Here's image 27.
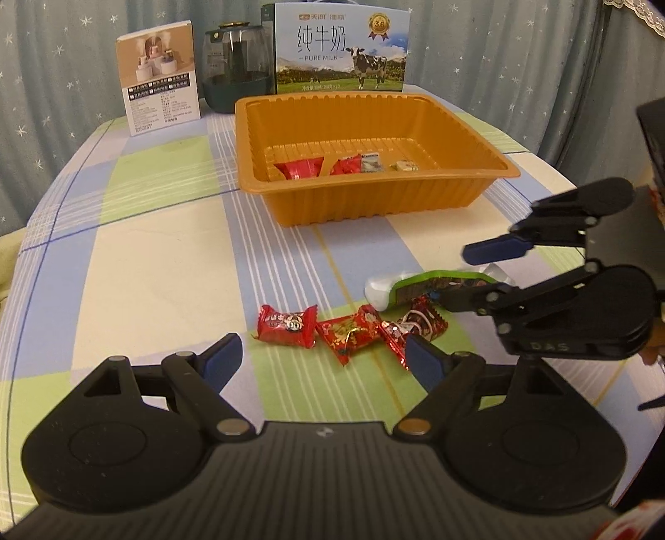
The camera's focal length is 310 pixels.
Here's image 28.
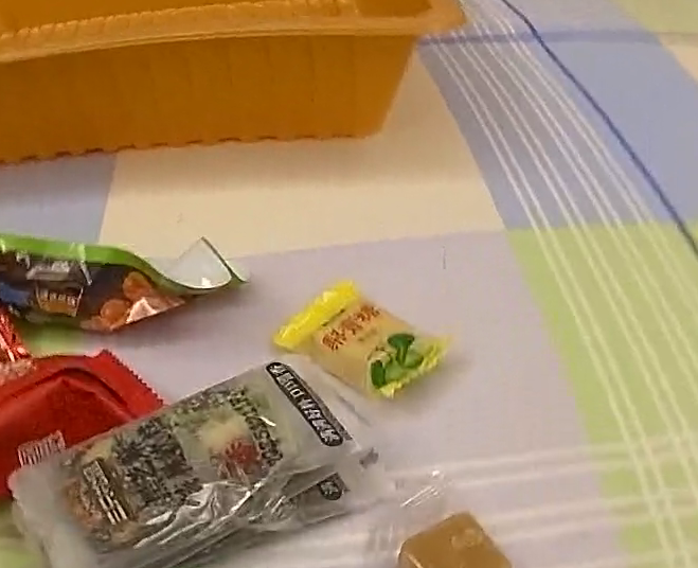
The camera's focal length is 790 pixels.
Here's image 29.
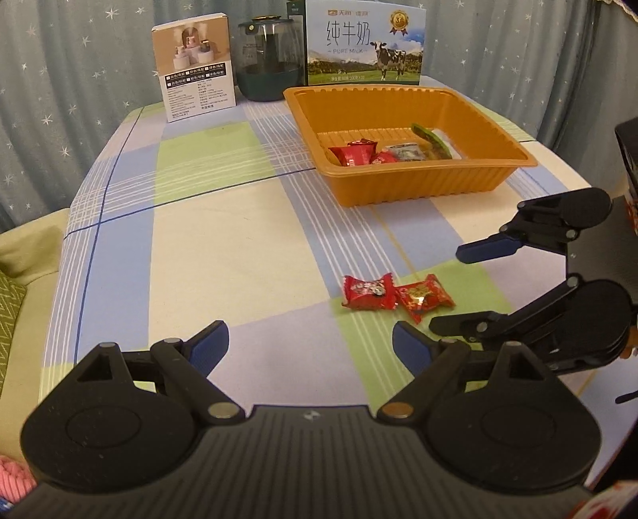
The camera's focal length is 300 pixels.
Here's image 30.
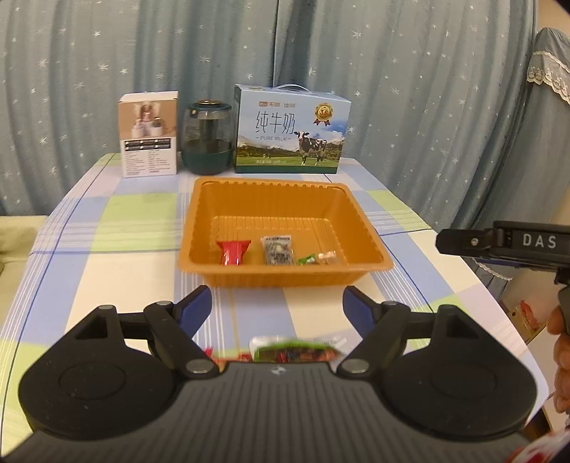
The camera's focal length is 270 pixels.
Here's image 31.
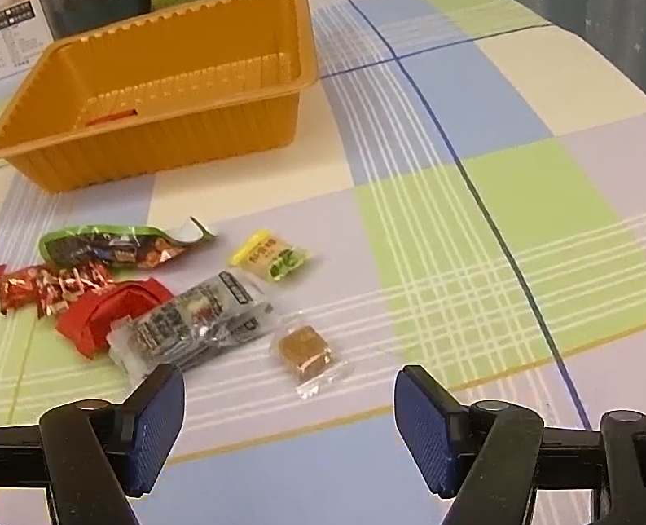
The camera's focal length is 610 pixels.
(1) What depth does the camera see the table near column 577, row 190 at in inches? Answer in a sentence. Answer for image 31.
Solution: Relative to the camera, the table near column 577, row 190 sits at a depth of 14 in.
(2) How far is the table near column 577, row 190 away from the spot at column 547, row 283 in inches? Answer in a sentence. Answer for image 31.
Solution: The vector from the table near column 577, row 190 to the spot at column 547, row 283 has a length of 3 in.
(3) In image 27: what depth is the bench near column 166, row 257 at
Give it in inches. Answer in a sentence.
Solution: From where the picture was taken, the bench near column 166, row 257 is about 10 in away.
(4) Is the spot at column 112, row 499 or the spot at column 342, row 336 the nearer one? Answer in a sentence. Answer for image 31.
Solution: Of the spot at column 112, row 499 and the spot at column 342, row 336, the lower depth value goes to the spot at column 112, row 499.
